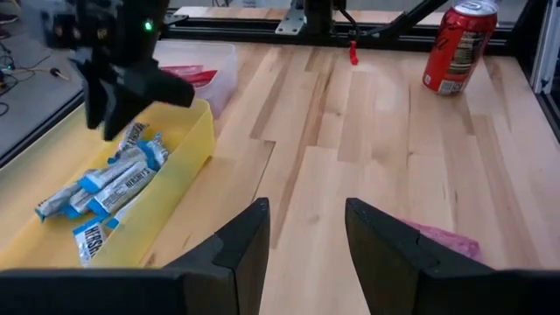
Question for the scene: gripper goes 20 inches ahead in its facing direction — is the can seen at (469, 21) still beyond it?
no
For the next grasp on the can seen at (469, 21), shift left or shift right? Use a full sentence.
To line up with the can seen at (469, 21), the gripper must shift right.
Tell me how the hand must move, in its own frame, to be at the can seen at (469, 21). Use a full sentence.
Using the gripper's own axes, the move from the fingertips to the can seen at (469, 21) is 9.0 inches right, 3.9 inches up and 11.9 inches forward.
